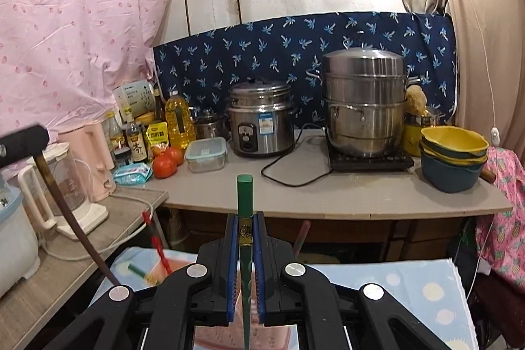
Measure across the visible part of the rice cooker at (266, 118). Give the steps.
True size ≈ 22.9 cm
Endpoints: (229, 119), (293, 118)
Size in pixels = √((293 − 229)² + (119 − 118)²) = 64 px
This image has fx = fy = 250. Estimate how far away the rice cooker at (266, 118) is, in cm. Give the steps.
Depth = focal length × true size / size in pixels = 250 × 22.9 / 64 = 89.5 cm
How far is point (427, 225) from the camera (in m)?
0.621
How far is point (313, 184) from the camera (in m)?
0.706
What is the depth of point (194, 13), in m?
1.128
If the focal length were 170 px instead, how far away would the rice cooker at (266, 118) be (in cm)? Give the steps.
Depth = focal length × true size / size in pixels = 170 × 22.9 / 64 = 60.8 cm
